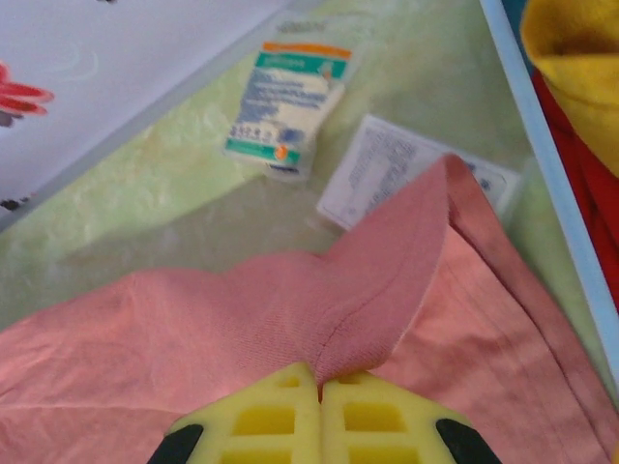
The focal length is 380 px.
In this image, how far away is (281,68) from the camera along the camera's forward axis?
278 millimetres

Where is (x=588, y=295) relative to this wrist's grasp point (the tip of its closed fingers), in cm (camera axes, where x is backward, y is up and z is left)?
(-1.9, 1.8, -8.1)

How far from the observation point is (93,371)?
0.931 feet

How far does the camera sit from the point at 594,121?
116mm

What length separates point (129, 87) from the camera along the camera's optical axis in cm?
35.3

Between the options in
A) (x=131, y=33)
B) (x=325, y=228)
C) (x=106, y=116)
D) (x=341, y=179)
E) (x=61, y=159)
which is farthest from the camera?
(x=61, y=159)

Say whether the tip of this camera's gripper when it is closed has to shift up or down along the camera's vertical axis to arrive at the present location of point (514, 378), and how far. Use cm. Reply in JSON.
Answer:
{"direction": "down", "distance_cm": 3.7}

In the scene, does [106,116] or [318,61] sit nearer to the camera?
[318,61]

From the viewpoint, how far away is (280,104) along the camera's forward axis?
0.268m

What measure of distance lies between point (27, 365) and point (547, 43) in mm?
381

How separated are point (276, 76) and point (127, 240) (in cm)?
20.4

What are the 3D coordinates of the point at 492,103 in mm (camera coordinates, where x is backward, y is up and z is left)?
(-207, 71, -100)

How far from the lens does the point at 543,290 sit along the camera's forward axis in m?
0.184

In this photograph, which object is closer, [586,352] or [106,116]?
[586,352]

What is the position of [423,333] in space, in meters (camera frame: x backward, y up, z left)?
(-0.206, -0.056, -0.061)

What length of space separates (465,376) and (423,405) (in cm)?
15.0

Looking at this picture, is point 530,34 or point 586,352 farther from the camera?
point 586,352

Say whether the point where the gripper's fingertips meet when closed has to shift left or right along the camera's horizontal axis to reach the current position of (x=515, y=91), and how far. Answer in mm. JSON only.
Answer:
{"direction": "right", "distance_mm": 67}

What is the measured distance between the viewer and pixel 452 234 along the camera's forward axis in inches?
7.17

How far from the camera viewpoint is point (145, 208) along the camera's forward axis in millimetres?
342

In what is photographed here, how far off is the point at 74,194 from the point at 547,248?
435 millimetres

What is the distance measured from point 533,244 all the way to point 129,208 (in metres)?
0.331

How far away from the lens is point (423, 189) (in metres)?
0.176

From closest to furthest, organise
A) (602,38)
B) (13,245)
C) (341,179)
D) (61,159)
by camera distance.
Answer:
(602,38) → (341,179) → (61,159) → (13,245)

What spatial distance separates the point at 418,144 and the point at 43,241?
430 millimetres

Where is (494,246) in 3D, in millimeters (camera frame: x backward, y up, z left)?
(-183, -7, -89)

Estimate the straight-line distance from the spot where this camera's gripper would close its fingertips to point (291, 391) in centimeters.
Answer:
2.0
